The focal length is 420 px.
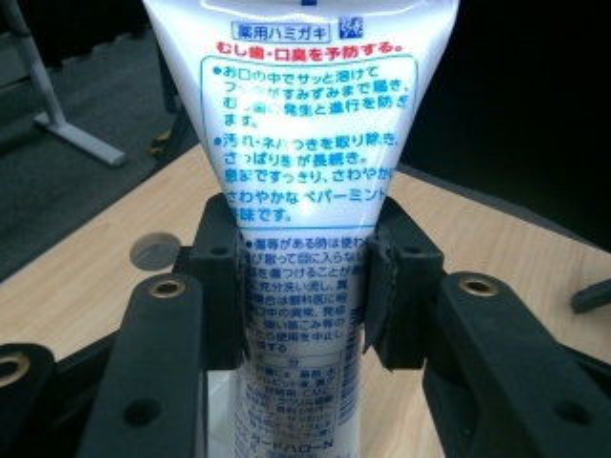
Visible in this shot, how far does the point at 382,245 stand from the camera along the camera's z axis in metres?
0.090

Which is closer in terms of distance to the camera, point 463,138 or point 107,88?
point 463,138

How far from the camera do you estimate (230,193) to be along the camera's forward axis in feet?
0.293

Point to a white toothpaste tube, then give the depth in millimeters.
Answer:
(302, 144), 87 millimeters

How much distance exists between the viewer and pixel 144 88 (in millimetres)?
1860

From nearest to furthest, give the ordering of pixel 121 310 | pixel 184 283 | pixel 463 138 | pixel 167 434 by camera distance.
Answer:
pixel 167 434 < pixel 184 283 < pixel 121 310 < pixel 463 138

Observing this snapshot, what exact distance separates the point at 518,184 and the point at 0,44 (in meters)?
1.600

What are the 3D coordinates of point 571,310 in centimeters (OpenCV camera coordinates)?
(23.0, 7.0, 37.9)

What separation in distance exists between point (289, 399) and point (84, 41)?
243.5 centimetres

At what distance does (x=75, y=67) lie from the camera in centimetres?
197.0

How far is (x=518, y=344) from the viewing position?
0.213ft

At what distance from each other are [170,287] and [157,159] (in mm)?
1533

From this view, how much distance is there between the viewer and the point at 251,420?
0.107 meters

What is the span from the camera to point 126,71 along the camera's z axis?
1.968 meters

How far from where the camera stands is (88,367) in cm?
6.6

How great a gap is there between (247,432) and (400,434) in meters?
0.219

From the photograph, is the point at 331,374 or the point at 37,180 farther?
the point at 37,180

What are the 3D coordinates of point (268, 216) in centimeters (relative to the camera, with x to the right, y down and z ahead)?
(-0.8, -0.3, 8.9)
